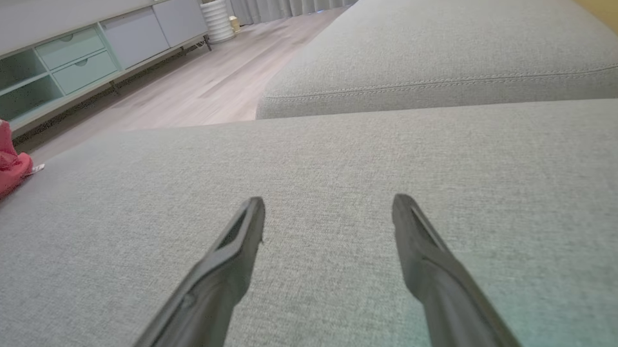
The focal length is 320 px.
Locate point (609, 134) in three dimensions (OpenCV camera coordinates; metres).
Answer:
(0.179, -0.023, 0.176)

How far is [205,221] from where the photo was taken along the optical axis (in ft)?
0.65

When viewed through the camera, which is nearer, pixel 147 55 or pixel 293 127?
pixel 293 127

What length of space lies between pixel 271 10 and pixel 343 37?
344.2 cm

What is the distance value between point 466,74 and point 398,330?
0.38 meters

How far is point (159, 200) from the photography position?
0.773 ft

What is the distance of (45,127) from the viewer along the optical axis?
211.2 cm

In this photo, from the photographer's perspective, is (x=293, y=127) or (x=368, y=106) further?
(x=368, y=106)

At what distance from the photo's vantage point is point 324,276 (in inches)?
5.48

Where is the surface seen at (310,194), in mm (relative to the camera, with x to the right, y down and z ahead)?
(1, 13, 193)

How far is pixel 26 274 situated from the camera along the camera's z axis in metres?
0.20

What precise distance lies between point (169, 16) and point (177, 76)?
571mm

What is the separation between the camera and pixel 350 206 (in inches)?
6.82

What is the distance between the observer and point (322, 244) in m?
0.15

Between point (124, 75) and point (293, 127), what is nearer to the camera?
point (293, 127)

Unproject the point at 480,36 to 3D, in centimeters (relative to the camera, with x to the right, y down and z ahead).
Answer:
(24.0, -19.3, 43.4)

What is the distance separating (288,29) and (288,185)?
3044 mm

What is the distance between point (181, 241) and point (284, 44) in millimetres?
2489

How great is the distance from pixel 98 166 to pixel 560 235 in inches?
15.37

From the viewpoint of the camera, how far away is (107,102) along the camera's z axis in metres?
2.29

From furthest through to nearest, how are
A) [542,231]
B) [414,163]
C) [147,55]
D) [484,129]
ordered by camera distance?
[147,55], [484,129], [414,163], [542,231]

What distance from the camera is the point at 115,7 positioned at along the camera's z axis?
252.2cm

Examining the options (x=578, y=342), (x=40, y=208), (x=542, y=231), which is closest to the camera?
(x=578, y=342)
